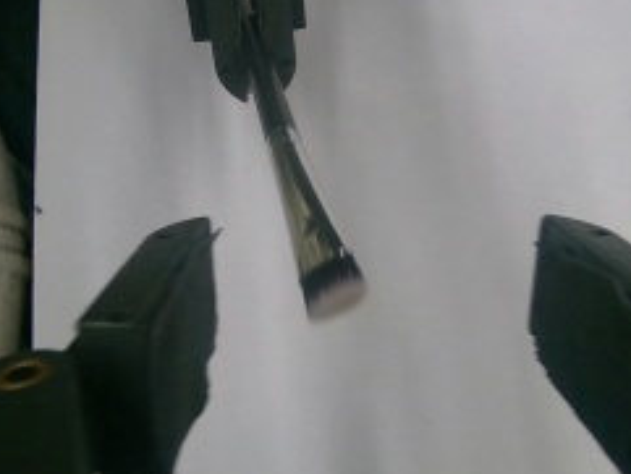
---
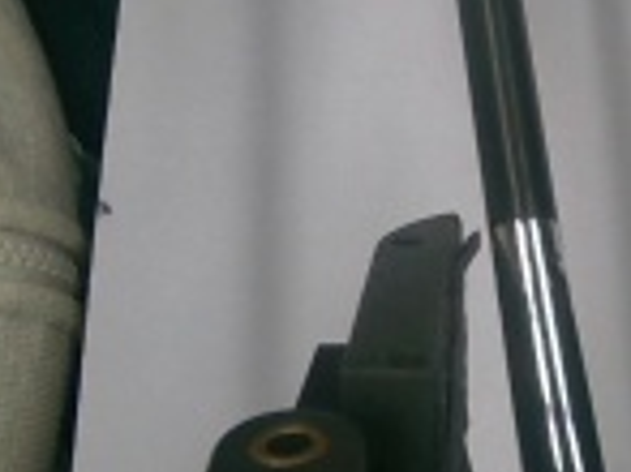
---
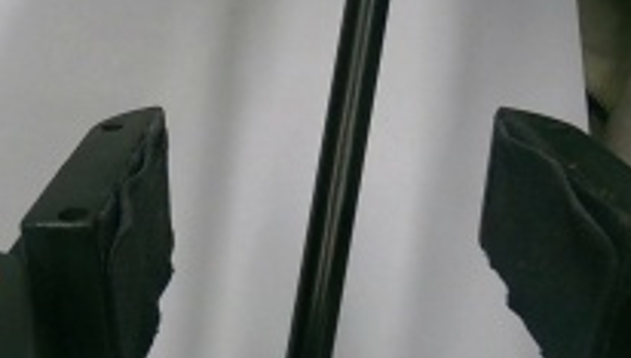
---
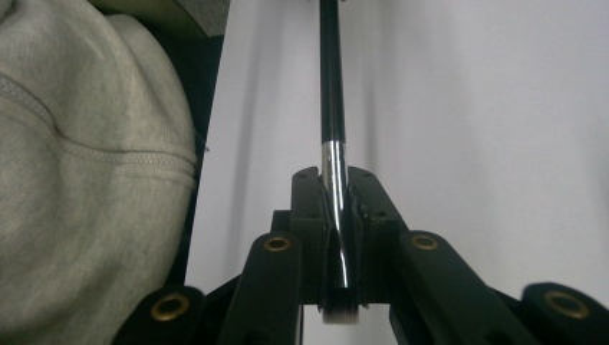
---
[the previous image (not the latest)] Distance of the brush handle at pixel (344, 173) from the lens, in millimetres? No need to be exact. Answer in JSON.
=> {"estimate_mm": 100}
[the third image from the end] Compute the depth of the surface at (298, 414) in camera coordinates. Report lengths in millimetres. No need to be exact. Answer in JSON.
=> {"estimate_mm": 75}
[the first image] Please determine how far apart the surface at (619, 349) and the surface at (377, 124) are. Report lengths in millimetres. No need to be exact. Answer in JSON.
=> {"estimate_mm": 165}
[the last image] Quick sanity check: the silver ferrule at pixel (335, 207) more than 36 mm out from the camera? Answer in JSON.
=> {"estimate": true}
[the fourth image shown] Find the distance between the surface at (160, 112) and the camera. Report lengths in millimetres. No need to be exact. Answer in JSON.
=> {"estimate_mm": 238}
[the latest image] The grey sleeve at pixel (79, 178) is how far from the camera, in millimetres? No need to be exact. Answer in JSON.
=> {"estimate_mm": 206}
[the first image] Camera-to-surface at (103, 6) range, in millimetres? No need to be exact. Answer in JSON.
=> {"estimate_mm": 231}
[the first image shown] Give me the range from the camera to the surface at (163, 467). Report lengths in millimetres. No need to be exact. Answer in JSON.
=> {"estimate_mm": 73}
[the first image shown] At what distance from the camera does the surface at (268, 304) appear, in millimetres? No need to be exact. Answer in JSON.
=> {"estimate_mm": 211}
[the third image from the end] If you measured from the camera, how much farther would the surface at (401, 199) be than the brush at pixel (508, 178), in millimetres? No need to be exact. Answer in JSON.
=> {"estimate_mm": 96}
